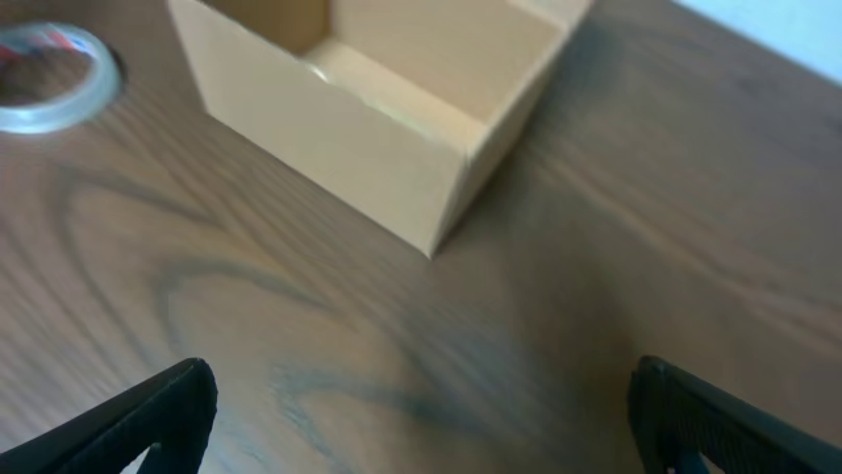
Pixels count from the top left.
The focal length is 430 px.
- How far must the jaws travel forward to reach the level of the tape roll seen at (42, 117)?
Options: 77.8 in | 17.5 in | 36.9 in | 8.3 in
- 8.3 in
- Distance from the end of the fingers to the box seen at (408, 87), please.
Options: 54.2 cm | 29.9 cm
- 29.9 cm
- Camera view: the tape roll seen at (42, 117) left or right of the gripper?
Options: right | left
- left
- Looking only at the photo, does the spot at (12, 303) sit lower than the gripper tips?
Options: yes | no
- no
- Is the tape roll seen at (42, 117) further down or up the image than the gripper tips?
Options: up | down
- up
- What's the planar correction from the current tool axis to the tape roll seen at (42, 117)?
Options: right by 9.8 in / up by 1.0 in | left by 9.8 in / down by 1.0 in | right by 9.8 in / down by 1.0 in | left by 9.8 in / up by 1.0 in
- left by 9.8 in / up by 1.0 in
